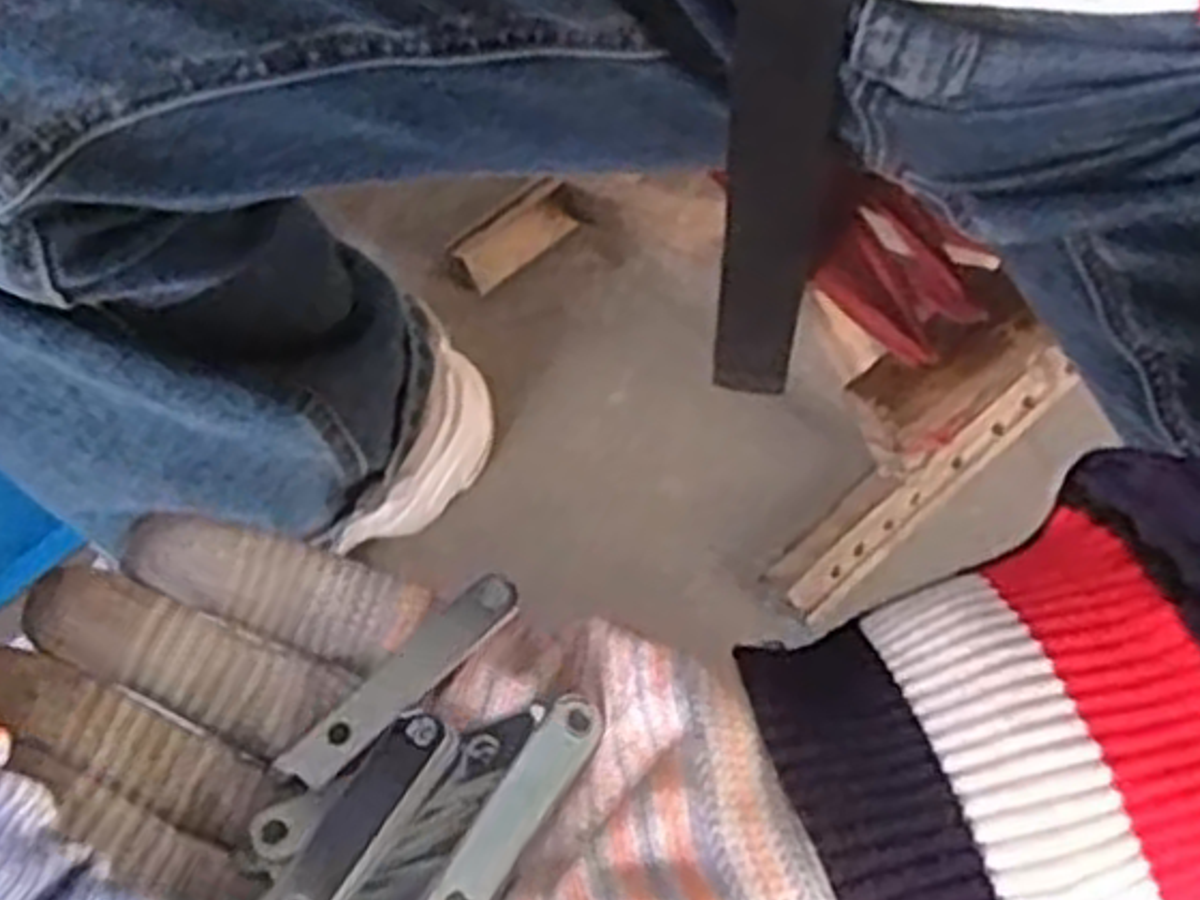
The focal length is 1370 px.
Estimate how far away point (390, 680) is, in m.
0.24
